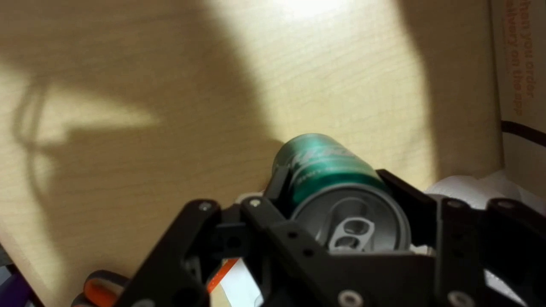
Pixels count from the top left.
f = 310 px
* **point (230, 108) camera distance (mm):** 289
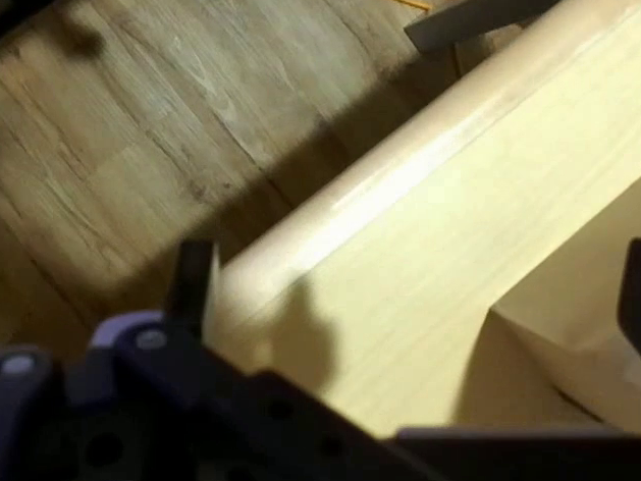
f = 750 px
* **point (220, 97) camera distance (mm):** 1122
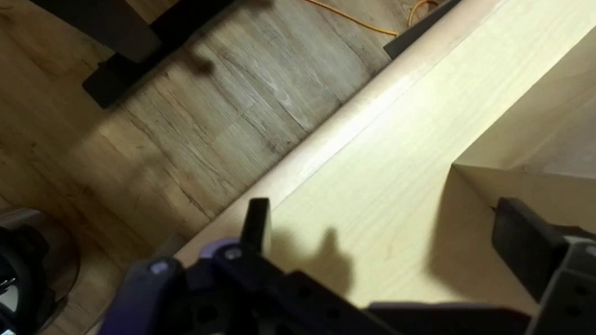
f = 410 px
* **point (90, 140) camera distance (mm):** 1072
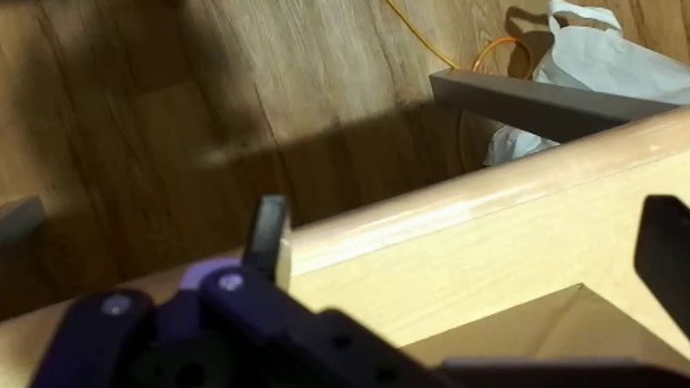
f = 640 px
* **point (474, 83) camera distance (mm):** 977
